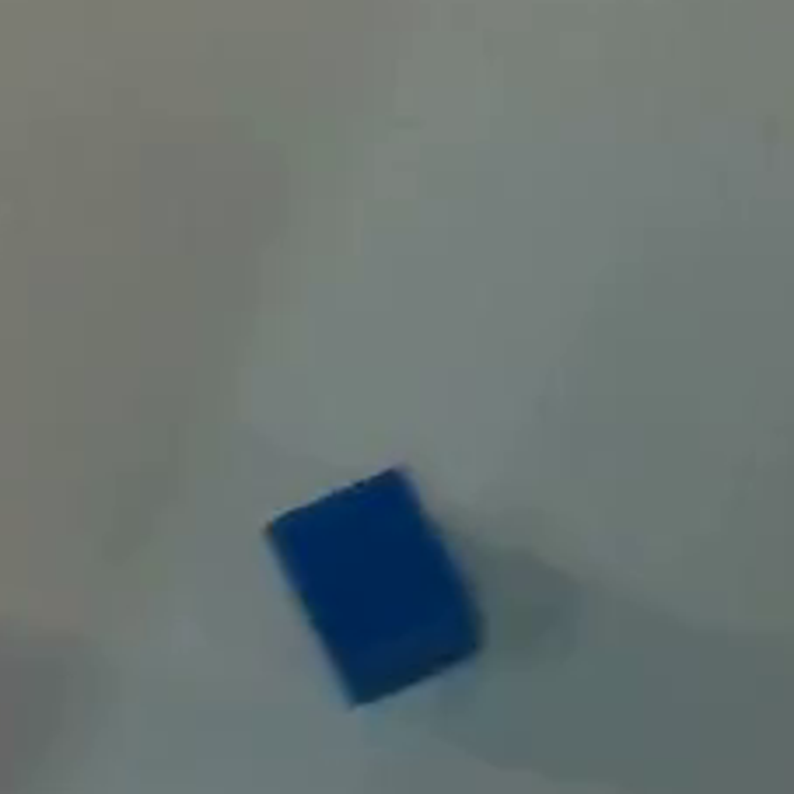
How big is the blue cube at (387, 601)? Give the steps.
True span ≈ 3.8 cm
Endpoints: (333, 493), (425, 678)
Span in the image = √((425 − 333)² + (678 − 493)²) = 207 px
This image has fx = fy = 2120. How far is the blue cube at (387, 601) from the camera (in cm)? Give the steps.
Depth = focal length × true span ÷ span in the image = 2120 × 3.8 ÷ 207 = 38.9 cm
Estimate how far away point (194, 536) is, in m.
0.412
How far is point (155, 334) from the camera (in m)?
0.426
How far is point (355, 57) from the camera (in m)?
0.446
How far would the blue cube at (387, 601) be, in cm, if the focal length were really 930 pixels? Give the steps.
Depth = focal length × true span ÷ span in the image = 930 × 3.8 ÷ 207 = 17.1 cm
